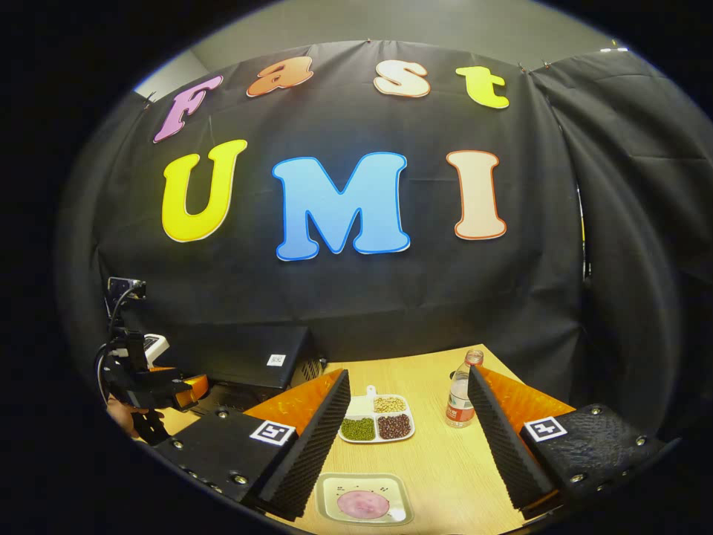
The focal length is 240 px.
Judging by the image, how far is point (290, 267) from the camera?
575 mm

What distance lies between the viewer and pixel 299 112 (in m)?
0.492

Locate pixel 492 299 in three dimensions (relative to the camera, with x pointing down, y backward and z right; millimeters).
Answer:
(102, -583, 377)

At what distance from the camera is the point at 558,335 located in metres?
0.532

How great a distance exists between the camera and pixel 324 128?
50.2cm

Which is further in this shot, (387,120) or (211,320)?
(211,320)

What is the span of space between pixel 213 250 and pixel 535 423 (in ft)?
2.295

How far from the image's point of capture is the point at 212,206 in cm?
53.9

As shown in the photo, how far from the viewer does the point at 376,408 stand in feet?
1.410

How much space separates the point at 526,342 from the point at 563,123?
863 millimetres

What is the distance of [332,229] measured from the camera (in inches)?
21.68

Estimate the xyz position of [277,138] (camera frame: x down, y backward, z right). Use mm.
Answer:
(-370, -507, -223)

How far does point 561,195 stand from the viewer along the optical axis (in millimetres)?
476

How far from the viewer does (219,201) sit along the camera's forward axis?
0.537 meters

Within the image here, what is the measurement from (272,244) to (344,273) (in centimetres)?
20.1

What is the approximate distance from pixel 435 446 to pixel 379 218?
56.9 cm

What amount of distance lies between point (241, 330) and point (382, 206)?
0.474 meters

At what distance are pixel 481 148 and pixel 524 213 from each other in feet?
0.789

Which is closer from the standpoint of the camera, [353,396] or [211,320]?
[353,396]

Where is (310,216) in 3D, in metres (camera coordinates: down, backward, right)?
(-0.135, -0.546, -0.111)
